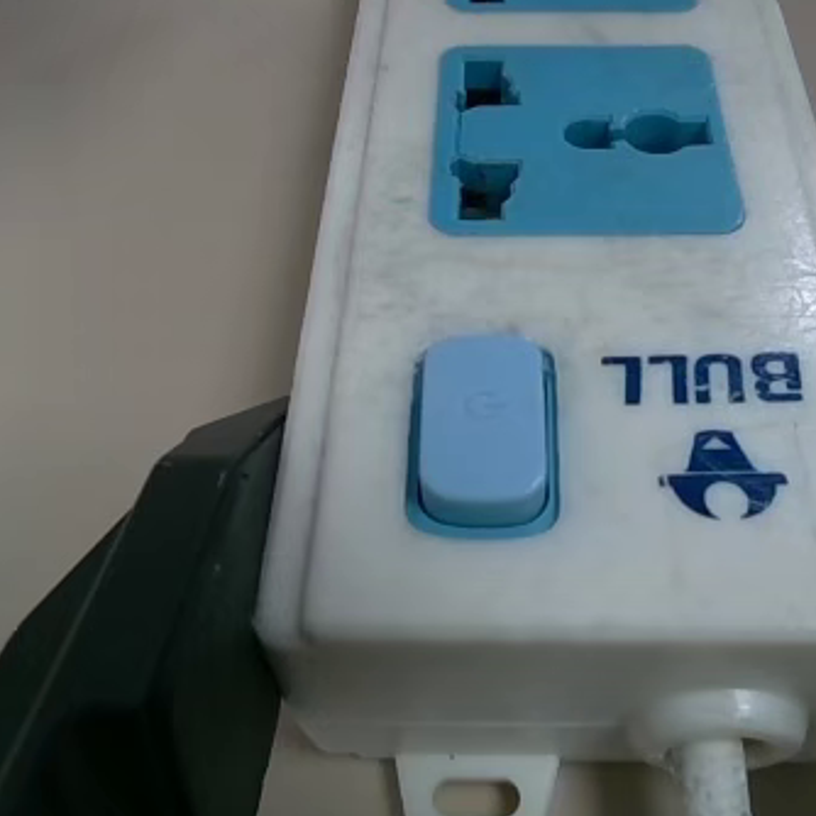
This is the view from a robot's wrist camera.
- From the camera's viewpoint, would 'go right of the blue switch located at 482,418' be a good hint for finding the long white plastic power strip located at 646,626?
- yes
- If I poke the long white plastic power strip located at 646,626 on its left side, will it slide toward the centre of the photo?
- no
